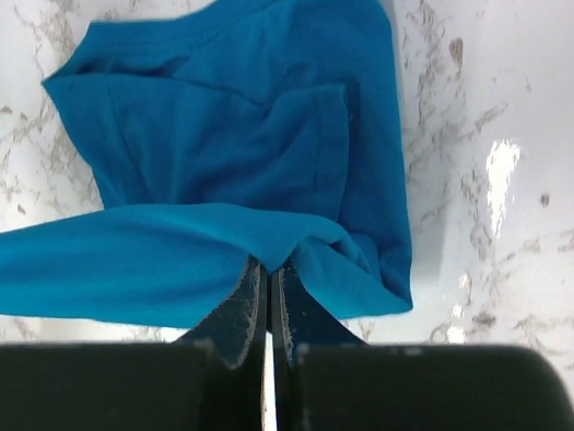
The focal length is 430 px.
- Based on this photo, what's the distance between the point at (131, 156) and the point at (501, 220), in inches? Leave out the unit.
= 9.9
- Report the depth value at the point at (74, 188). Measure in inches. Leave out the unit.
= 14.1
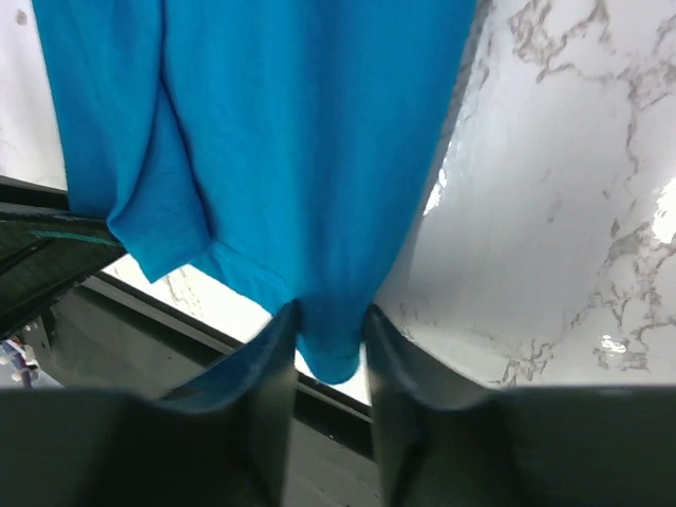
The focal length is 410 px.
- Based on this photo, what's the distance between the point at (659, 77) and the point at (568, 179), in inches? Leave out the unit.
= 1.0
- Report the depth value at the point at (400, 292). Measure in inches. Leave out the unit.
= 5.6
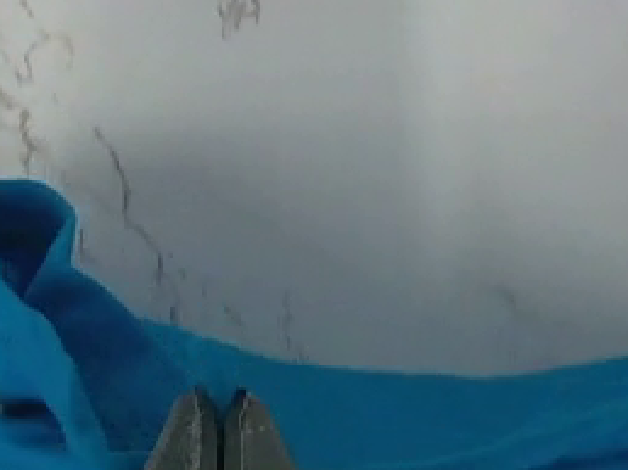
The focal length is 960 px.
- Based on this photo, what's the distance between the point at (578, 264) and the point at (436, 344), in inches? Leave out the unit.
= 1.7
- Report the depth value at the point at (424, 334). Measure in inches. Leave out the unit.
= 10.2
